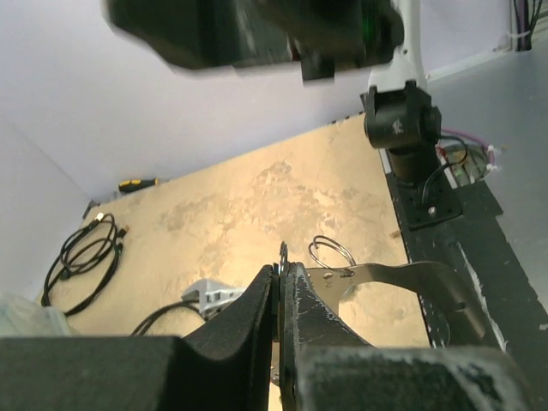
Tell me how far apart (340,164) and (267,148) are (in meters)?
0.203

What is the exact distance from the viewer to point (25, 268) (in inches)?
31.23

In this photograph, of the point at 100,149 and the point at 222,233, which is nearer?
the point at 222,233

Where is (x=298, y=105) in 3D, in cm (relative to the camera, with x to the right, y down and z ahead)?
(5.4, -21.3, 78.5)

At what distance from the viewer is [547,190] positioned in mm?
418

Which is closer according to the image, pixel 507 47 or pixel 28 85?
pixel 507 47

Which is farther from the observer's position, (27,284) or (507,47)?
(27,284)

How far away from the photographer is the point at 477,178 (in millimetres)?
477

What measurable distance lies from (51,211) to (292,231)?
62.4 centimetres

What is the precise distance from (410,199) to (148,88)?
0.578 metres

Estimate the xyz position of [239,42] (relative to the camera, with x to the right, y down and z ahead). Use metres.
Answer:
(-0.017, -0.081, 0.187)

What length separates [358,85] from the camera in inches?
29.43

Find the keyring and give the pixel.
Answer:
[282,251]

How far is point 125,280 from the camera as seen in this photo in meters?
0.674

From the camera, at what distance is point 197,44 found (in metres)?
0.159

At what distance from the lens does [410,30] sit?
0.421 metres

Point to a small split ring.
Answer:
[331,250]

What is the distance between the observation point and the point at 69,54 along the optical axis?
2.452 feet

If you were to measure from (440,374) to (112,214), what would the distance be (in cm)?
92.7
